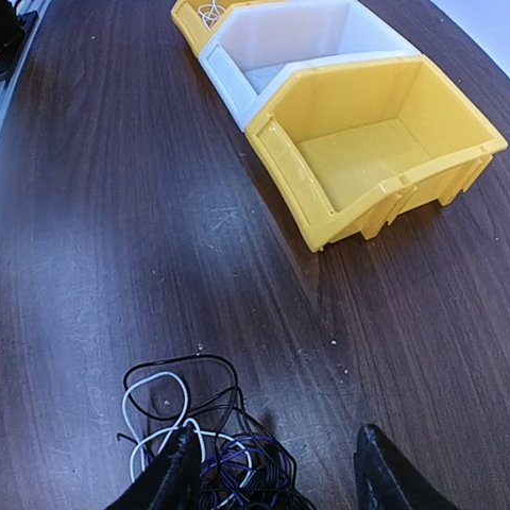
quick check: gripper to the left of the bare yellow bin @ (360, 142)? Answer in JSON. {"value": true}
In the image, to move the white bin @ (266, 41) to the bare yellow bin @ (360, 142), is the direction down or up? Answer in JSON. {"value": "down"}
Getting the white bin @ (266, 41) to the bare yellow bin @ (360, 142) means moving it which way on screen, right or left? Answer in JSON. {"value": "right"}
